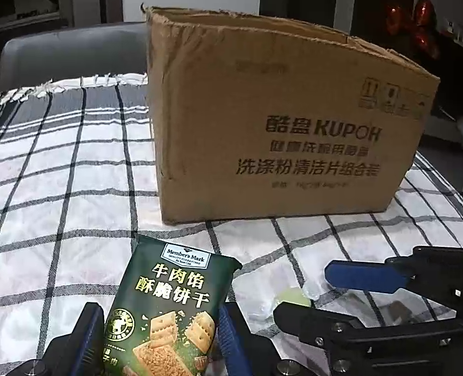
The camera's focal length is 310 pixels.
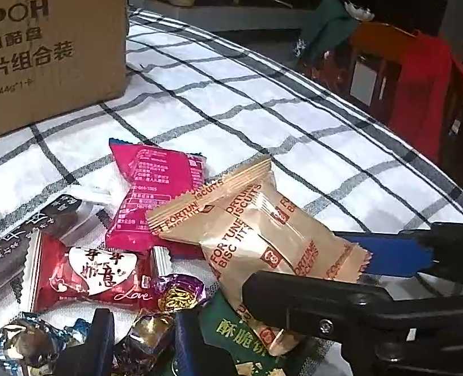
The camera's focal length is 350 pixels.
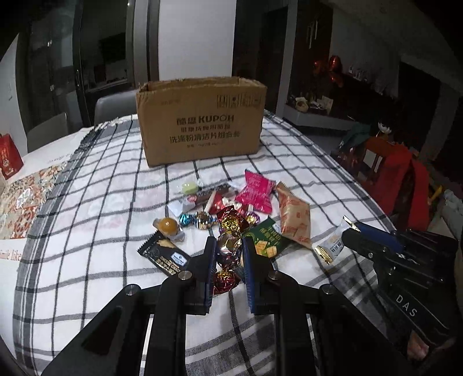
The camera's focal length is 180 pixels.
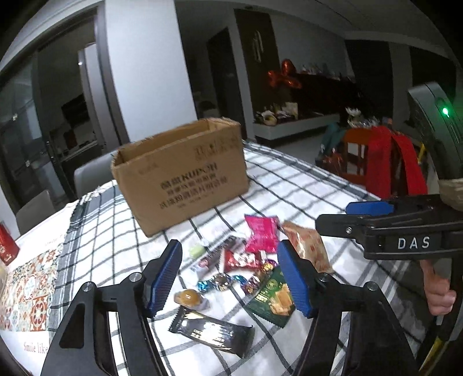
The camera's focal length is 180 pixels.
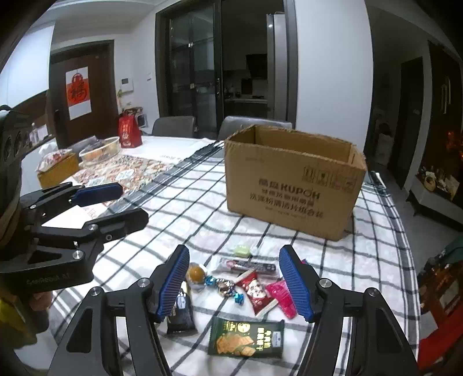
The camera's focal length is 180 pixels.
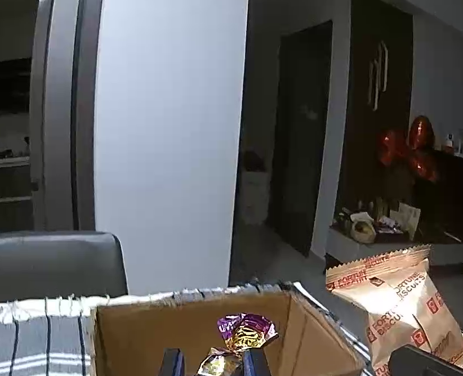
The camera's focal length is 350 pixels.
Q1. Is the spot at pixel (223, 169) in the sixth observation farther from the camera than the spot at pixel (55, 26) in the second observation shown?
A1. Yes.

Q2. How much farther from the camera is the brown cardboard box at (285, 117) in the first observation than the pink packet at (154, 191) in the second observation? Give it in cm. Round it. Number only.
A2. 4

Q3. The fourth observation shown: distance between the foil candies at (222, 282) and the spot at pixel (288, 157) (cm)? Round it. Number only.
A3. 40

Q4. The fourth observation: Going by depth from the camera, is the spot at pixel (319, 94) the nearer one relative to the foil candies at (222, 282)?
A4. No.

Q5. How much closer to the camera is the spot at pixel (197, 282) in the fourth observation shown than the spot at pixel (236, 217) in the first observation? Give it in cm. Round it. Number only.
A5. 4

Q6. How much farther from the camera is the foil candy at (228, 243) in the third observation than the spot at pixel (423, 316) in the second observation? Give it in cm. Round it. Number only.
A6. 4

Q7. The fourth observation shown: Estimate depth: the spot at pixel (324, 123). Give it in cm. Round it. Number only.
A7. 267

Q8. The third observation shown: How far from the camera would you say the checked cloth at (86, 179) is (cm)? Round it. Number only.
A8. 29

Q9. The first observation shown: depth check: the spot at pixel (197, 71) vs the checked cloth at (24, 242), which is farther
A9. checked cloth at (24, 242)

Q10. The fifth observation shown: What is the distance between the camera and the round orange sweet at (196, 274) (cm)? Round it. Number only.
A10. 23

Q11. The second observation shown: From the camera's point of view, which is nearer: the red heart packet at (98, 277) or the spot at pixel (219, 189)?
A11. red heart packet at (98, 277)

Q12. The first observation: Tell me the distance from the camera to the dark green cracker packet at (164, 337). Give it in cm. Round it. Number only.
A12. 10

